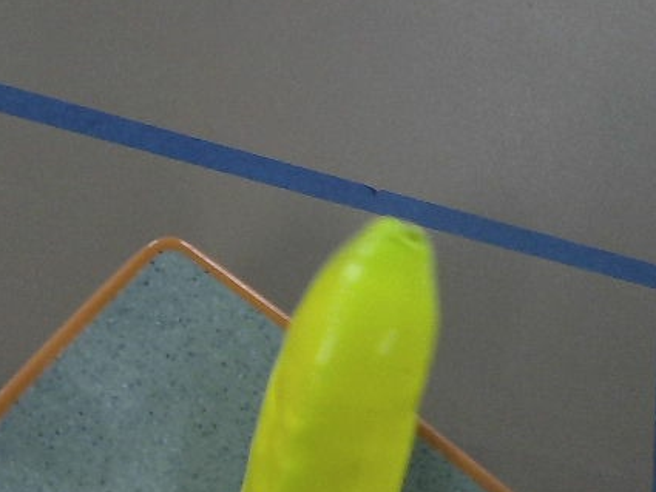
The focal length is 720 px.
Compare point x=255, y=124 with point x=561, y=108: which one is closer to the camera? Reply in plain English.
Point x=255, y=124 is the nearer one.
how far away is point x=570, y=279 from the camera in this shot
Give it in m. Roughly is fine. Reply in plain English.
I'd estimate 0.29 m.
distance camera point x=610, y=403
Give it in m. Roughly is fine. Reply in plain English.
Roughly 0.29 m from the viewpoint.
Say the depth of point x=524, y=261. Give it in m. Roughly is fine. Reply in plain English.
It's roughly 0.29 m from the lens.
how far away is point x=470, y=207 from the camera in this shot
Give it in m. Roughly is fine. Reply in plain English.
That's 0.29 m.
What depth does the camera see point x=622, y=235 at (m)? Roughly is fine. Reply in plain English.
I'd say 0.30 m.
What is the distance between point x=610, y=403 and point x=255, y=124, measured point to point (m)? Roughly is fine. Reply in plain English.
Straight line: 0.18 m.
